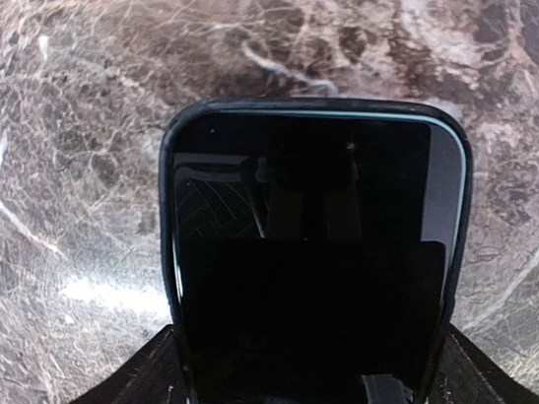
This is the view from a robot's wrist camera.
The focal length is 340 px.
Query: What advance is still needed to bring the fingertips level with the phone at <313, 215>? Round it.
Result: 1 cm.
